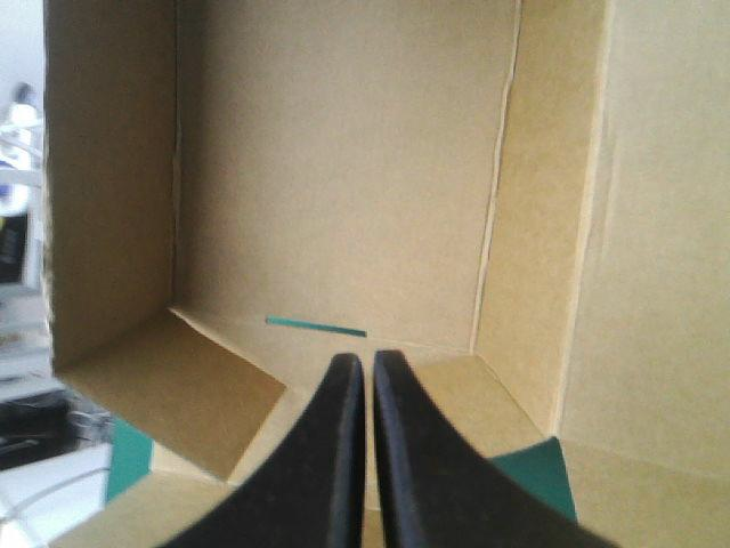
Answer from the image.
depth reading for pixel (334, 429): 8.6 centimetres
pixel (333, 393) vs pixel (428, 529) closest: pixel (428, 529)
sensor-to-pixel (298, 489) distance: 7.1 centimetres
pixel (423, 444) z-depth: 8.1 centimetres
pixel (470, 506) depth value: 6.5 centimetres
pixel (332, 459) depth from viewpoint: 7.8 centimetres
